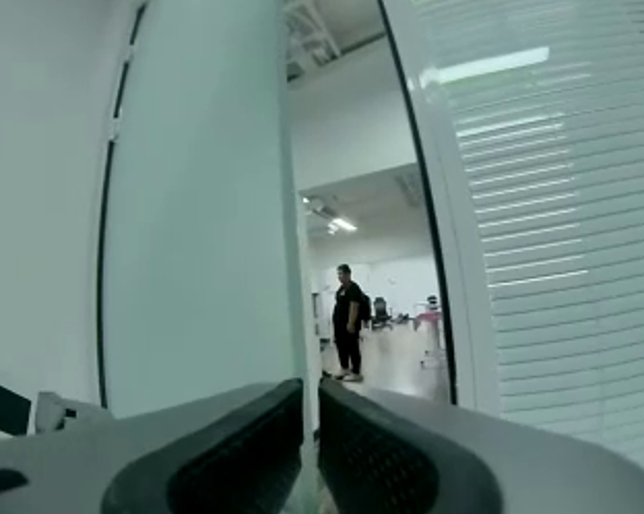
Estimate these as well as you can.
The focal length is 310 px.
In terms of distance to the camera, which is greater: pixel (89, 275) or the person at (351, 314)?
the person at (351, 314)
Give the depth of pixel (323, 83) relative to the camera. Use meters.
about 2.65 m
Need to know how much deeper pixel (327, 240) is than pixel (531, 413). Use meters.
about 4.26 m
